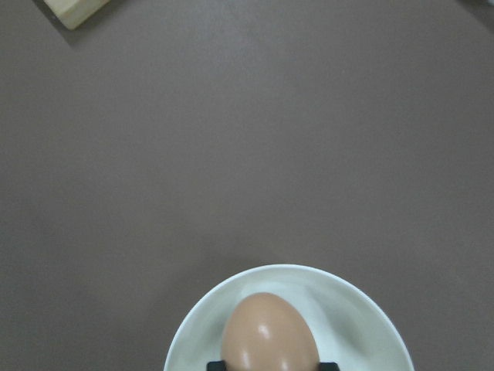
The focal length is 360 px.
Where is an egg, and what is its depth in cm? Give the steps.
Position in the image: (268, 336)
Opposite edges: (224, 331), (310, 331)
Span in pixels = 310 - 224 = 86 px
Actual span: about 4.0 cm
Depth = focal length * actual span / span in pixels = 360 * 4.0 / 86 = 16.7 cm
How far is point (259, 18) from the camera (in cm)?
24.7
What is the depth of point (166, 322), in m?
0.218
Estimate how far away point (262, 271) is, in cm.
17.8
